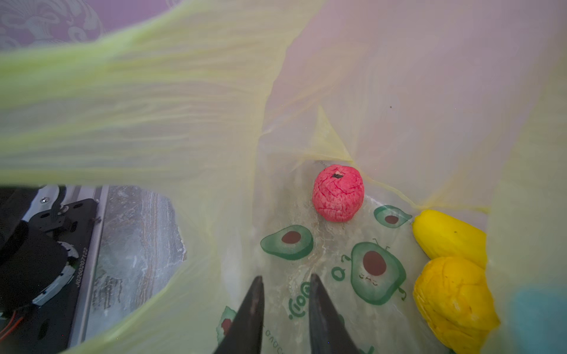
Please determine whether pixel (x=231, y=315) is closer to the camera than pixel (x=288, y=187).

yes

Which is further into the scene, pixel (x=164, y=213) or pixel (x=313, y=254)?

pixel (x=164, y=213)

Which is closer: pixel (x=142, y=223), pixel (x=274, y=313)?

pixel (x=274, y=313)

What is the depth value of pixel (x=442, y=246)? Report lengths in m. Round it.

0.22 meters

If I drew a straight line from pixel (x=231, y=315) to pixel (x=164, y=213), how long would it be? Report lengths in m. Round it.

0.18 meters

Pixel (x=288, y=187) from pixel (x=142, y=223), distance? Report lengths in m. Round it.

0.21 meters

